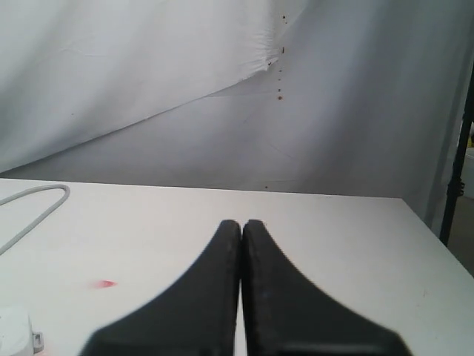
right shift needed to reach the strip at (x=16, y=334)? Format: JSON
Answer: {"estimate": false}
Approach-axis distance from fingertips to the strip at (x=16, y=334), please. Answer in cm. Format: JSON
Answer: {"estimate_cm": 15.5}
